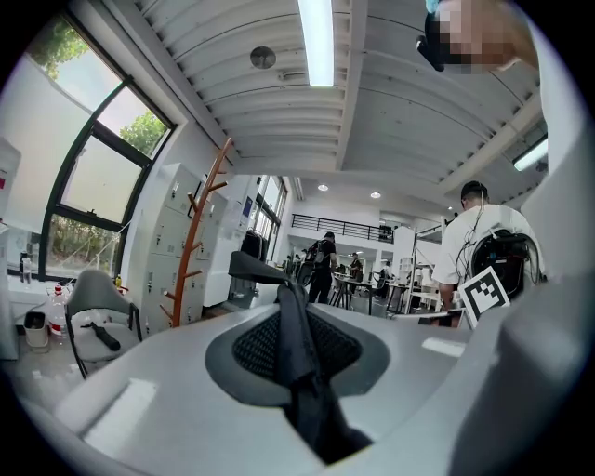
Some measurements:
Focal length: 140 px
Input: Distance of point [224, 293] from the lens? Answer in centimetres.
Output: Approx. 206.4cm.
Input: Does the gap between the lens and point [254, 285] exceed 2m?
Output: Yes.
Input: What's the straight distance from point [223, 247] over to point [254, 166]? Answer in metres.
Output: Approx. 1.529m.
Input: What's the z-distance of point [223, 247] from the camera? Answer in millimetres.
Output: Approx. 1967mm.
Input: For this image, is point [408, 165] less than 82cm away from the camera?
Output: No.
